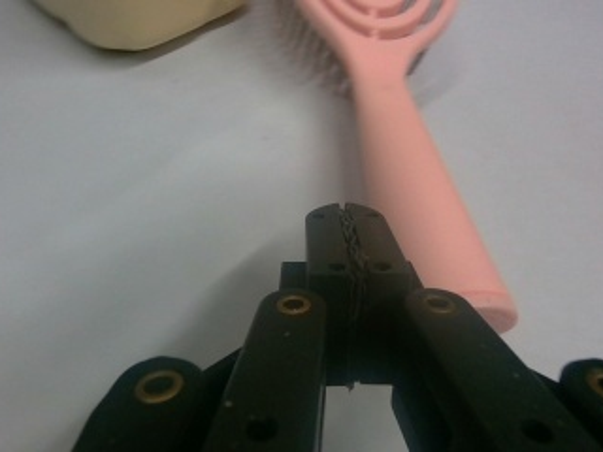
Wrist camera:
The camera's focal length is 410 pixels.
Question: Could you tell me how far apart the spot at pixel column 340, row 80 and the spot at pixel column 32, row 403 really are? Round it.
Answer: 6 inches

Question: Is the spot at pixel column 391, row 358 nearer to the point the photo was taken from than the spot at pixel column 340, row 80? True or false?
Answer: true

Question: What's the range from the camera to the spot at pixel column 155, row 204? Round it.
Answer: 5 inches

Question: I'd like the distance from the camera to the spot at pixel column 32, row 403. Round it.
Answer: 4 inches

Question: What is the depth value of the spot at pixel column 174, row 200? Round it.
Answer: 5 inches

Question: Which one is closer up, the spot at pixel column 132, row 127 or the spot at pixel column 370, row 213?
Answer: the spot at pixel column 370, row 213

